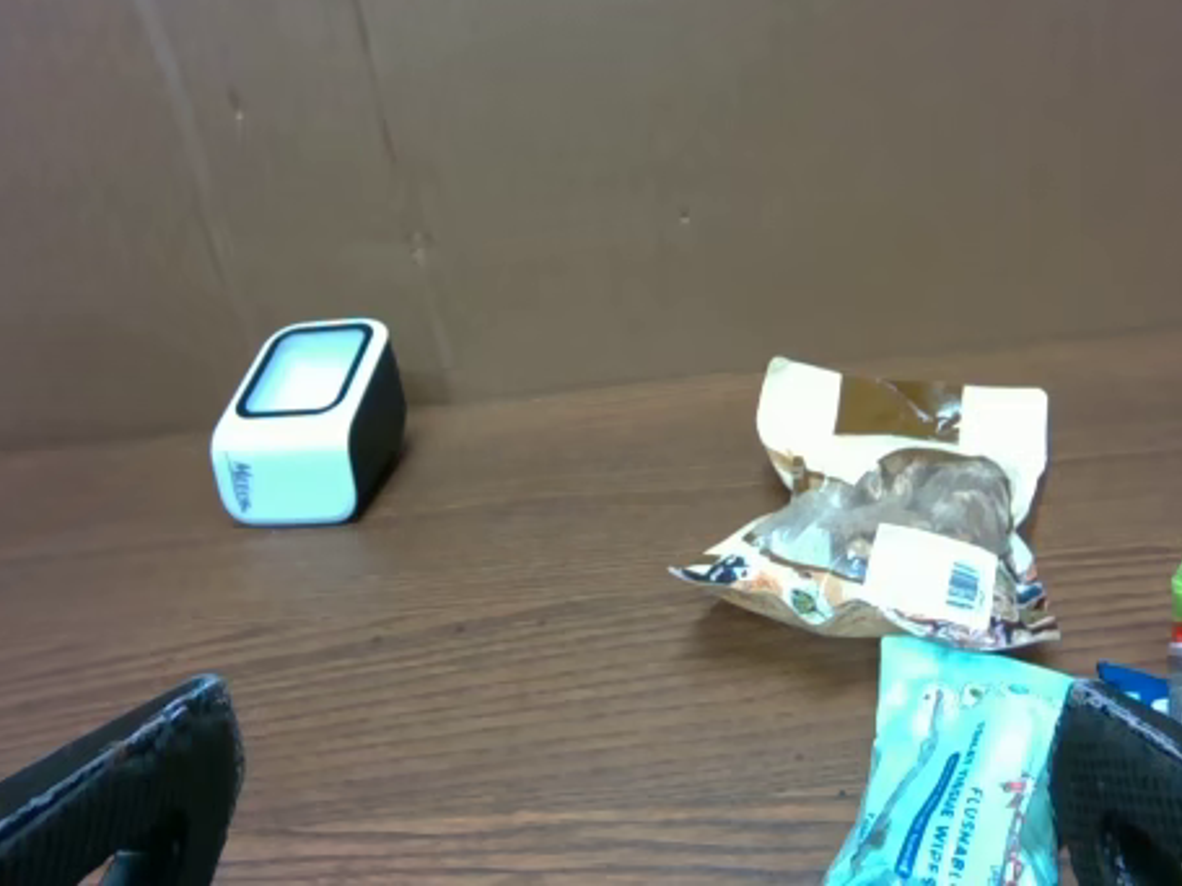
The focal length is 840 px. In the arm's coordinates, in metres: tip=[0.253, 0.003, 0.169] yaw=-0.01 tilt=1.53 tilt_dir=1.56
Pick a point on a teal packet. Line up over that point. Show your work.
Teal packet: pixel (955, 804)
Spot straight below the gripper: below the picture
Offset right in the picture ≈ 0.075 m
Offset up in the picture ≈ 0.098 m
Picture right, in the arm's axes = (cos(yaw), sin(yaw)) = (cos(-0.01), sin(-0.01)) = (1.000, -0.010)
Picture up, in the arm's axes = (-sin(yaw), cos(yaw)) = (0.010, 1.000)
Move = offset right * picture right + offset up * picture up = 0.075 * (1.000, -0.010) + 0.098 * (0.010, 1.000) = (0.076, 0.097) m
New position = tip + move = (0.253, 0.003) + (0.076, 0.097) = (0.329, 0.100) m
Distance to move = sqrt(0.076^2 + 0.097^2) = 0.123 m
Lined up to begin with (within 0.02 m)? 0.123 >= 0.02, so no
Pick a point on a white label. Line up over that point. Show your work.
White label: pixel (934, 571)
Spot straight below the gripper: below the picture
Offset right in the picture ≈ 0.103 m
Offset up in the picture ≈ 0.210 m
Picture right, in the arm's axes = (cos(yaw), sin(yaw)) = (cos(-0.01), sin(-0.01)) = (1.000, -0.010)
Picture up, in the arm's axes = (-sin(yaw), cos(yaw)) = (0.010, 1.000)
Move = offset right * picture right + offset up * picture up = 0.103 * (1.000, -0.010) + 0.210 * (0.010, 1.000) = (0.105, 0.209) m
New position = tip + move = (0.253, 0.003) + (0.105, 0.209) = (0.358, 0.212) m
Distance to move = sqrt(0.105^2 + 0.209^2) = 0.234 m
Lined up to begin with (within 0.02 m)? 0.234 >= 0.02, so no
